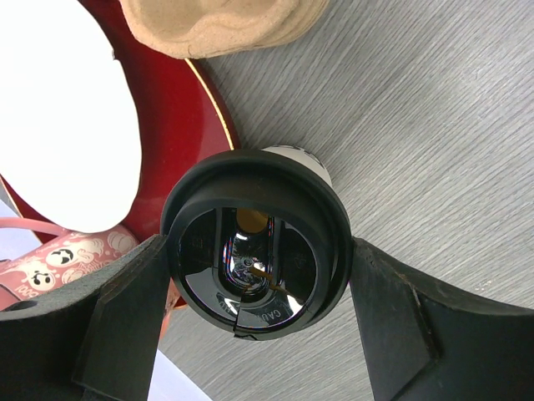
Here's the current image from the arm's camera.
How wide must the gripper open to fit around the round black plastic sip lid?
3 inches

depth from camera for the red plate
Looks like 10 inches.

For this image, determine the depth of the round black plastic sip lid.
I'd say 5 inches.

